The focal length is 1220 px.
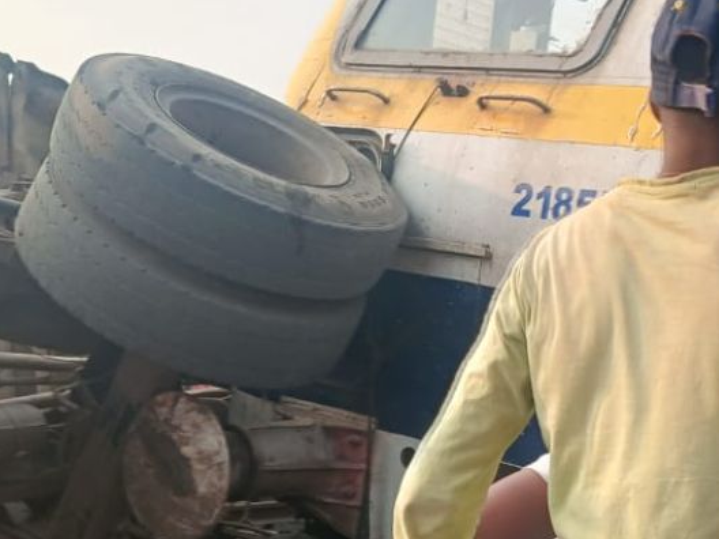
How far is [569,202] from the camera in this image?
304cm

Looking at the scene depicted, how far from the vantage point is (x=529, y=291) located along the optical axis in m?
1.41

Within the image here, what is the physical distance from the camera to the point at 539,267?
1.40 m

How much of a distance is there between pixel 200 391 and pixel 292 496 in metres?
0.88

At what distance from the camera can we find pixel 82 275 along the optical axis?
3045mm

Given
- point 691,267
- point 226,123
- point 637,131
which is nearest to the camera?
point 691,267

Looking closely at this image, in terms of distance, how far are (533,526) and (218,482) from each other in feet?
5.25

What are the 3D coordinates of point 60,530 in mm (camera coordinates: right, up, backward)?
(-779, -683, -3254)

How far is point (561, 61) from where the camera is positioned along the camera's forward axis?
3324 millimetres

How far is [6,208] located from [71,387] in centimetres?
57

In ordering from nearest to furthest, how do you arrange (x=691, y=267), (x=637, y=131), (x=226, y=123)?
1. (x=691, y=267)
2. (x=637, y=131)
3. (x=226, y=123)

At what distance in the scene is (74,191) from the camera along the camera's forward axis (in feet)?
10.2

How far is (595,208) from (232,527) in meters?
2.99

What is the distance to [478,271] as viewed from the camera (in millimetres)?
3232

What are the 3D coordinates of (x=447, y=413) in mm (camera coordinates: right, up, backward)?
(104, -170, -1437)

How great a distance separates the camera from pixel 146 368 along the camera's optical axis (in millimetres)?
3194

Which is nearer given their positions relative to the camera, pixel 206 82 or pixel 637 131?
pixel 637 131

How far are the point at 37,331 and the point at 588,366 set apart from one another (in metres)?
2.41

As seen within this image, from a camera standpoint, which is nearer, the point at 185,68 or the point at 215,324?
the point at 215,324

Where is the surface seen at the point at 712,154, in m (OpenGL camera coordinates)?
(0.39, 0.13, -1.34)

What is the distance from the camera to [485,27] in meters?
3.73

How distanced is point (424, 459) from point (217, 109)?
2.31 meters

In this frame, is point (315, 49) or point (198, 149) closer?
point (198, 149)
